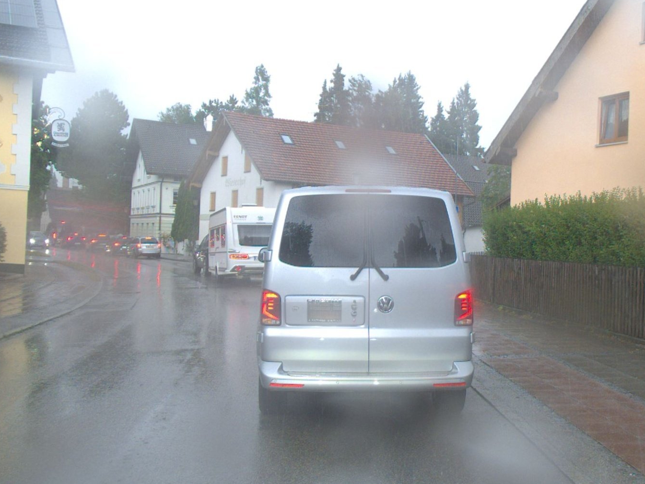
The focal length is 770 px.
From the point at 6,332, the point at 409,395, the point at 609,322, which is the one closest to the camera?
the point at 409,395

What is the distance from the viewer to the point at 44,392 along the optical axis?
8.01 meters

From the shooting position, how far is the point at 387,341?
6.19m

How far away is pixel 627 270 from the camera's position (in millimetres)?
11596

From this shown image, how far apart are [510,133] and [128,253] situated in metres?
39.0

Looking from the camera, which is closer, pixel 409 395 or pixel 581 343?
pixel 409 395

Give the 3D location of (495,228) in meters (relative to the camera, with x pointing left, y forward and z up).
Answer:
(-3.90, 17.30, 0.30)

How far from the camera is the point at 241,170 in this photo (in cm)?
5107

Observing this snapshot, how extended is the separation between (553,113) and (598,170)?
2458 mm

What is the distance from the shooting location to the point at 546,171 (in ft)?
70.8

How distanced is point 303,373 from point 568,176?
1644 cm

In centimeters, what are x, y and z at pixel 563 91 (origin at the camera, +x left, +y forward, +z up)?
(-663, 2103, 394)

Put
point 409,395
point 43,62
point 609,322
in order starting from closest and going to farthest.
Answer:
point 409,395 < point 609,322 < point 43,62

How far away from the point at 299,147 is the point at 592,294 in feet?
127

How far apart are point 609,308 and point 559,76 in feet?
34.2

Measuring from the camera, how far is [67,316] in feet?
56.1

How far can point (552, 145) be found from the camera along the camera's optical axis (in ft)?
70.1

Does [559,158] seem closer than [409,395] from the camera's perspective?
No

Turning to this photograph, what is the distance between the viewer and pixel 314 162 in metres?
49.3

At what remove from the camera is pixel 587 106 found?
20162 mm

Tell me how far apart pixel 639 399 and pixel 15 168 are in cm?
2370

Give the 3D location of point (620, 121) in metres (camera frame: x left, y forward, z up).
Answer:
(-7.56, 19.32, 2.93)

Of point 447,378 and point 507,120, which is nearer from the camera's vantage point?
point 447,378
